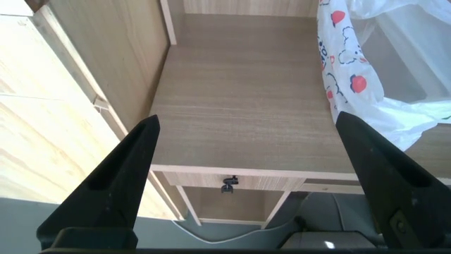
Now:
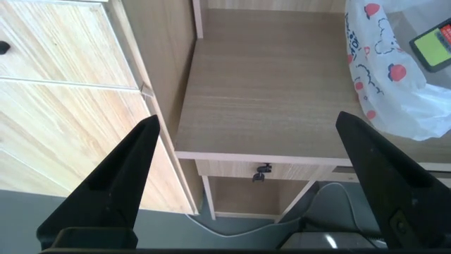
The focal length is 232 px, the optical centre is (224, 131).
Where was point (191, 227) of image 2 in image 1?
[177, 233]
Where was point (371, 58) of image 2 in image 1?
[336, 68]
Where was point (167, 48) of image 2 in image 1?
[128, 57]
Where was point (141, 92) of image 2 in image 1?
[94, 105]
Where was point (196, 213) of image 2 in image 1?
[181, 219]
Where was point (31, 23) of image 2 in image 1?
out of view
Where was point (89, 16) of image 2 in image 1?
[20, 30]
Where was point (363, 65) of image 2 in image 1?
[332, 74]
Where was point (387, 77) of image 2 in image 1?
[350, 88]
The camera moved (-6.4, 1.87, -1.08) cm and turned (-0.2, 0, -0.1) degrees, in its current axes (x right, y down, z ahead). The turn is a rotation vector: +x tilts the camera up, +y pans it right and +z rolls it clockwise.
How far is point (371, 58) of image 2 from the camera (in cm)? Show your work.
In image 1: (336, 68)
Lens distortion: small
With the camera's turn undone = (336, 68) rotated by (0.2, 0, 0.1) degrees = (336, 67)
Parallax in x = 336 - 371 = -35 px
Pixels from centre = 336 - 224 = 112 px
Depth = (focal length × move right - pixels from centre × move ahead) / parallax = (232 × (-6.4) - 112 × (-1.08)) / (-35) = (-1484.8 - (-120.96)) / (-35) = -1363.84 / (-35) = 39.0 cm
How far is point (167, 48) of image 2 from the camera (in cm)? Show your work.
In image 1: (128, 57)
Lens distortion: small
With the camera's turn undone = (128, 57) rotated by (0.2, 0, 0.1) degrees = (128, 56)
Parallax in x = 128 - 167 = -39 px
Pixels from centre = 128 - 224 = -96 px
Depth = (focal length × move right - pixels from centre × move ahead) / parallax = (232 × (-6.4) - (-96) × (-1.08)) / (-39) = (-1484.8 - 103.68) / (-39) = -1588.48 / (-39) = 40.7 cm
